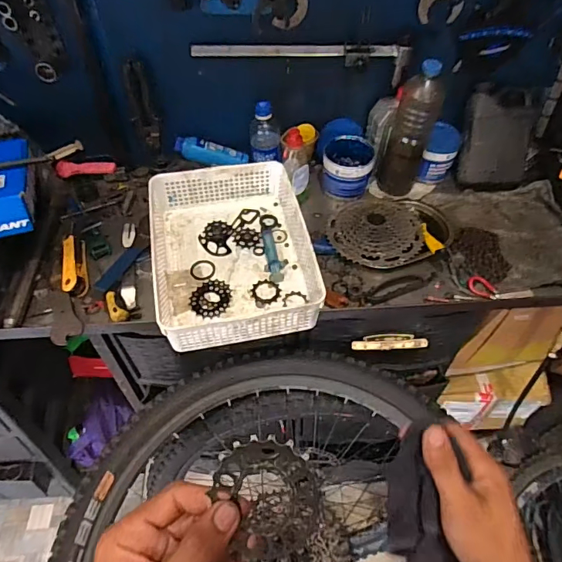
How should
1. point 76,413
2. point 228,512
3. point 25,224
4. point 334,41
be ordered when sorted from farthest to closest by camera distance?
point 76,413 > point 334,41 > point 25,224 > point 228,512

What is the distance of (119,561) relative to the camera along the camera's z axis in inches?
10.56

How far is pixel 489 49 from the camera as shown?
0.810 metres

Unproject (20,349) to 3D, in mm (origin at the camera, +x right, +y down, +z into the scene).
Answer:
(-594, 156, 1030)

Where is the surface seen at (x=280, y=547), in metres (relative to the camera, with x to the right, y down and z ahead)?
(-0.001, 0.368, 0.624)

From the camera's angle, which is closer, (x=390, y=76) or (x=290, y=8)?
(x=290, y=8)

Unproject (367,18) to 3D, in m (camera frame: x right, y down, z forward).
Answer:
(0.149, -0.450, 0.777)

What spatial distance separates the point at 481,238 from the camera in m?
0.856

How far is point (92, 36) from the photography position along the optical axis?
0.782m

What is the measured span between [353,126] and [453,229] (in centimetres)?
29.5

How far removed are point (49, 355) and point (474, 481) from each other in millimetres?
1143

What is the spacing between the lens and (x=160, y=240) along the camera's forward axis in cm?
80.9

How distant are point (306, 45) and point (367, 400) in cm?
63.5

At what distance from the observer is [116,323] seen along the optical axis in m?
0.735

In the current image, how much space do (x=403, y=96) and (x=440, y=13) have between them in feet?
0.501

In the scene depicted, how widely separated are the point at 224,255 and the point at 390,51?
47.3 centimetres

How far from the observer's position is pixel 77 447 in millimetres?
1237

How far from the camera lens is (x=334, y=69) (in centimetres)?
84.5

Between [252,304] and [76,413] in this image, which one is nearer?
[252,304]

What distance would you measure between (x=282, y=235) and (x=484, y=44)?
1.676ft

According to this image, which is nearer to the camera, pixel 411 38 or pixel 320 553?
pixel 320 553

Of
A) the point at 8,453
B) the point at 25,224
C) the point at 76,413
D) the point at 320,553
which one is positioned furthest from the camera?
the point at 76,413

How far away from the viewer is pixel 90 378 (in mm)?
1309
